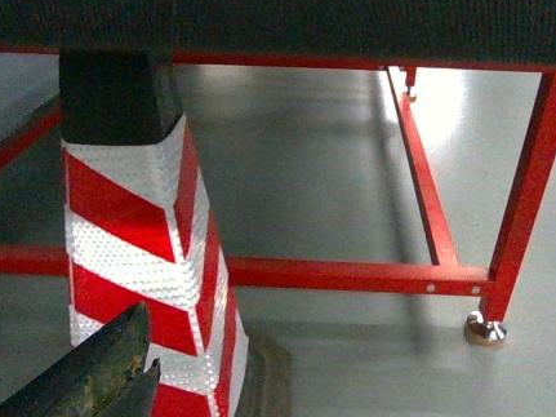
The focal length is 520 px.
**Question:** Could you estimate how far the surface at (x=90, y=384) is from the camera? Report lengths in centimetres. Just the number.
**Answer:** 7.9

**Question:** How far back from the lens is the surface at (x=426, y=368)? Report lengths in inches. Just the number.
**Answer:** 34.3

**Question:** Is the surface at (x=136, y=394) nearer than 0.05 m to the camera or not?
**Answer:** No.

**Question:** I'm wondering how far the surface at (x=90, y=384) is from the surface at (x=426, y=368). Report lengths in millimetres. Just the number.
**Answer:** 877

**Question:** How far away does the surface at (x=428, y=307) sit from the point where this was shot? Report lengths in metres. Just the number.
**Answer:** 0.979

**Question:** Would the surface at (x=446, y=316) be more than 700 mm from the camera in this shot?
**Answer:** Yes.

